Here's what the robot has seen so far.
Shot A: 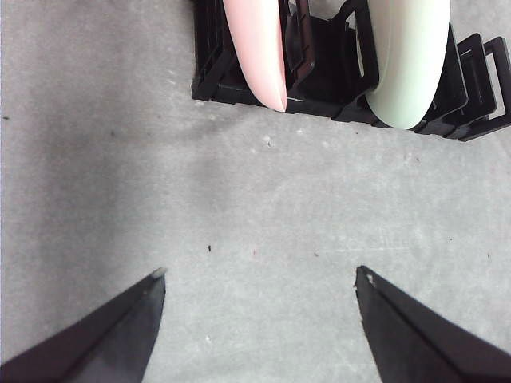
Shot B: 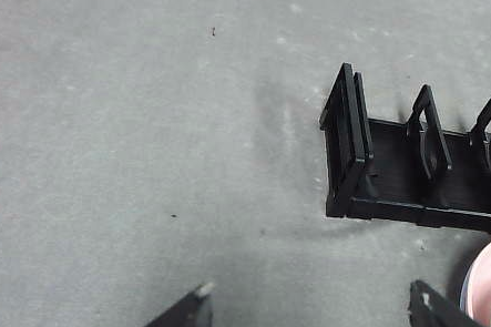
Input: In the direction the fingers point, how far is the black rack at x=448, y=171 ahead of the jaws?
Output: 0.296 meters
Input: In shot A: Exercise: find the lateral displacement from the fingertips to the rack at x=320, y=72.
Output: right 0.062 meters
